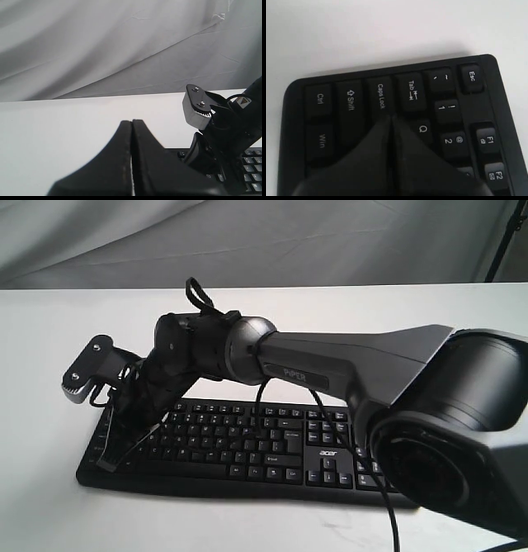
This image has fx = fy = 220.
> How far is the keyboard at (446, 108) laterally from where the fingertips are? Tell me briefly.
Close to 3 cm right.
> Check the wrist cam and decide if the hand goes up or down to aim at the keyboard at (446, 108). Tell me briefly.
Up, as the camera sees it.
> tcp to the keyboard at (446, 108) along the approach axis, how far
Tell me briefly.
Something like 2 cm.
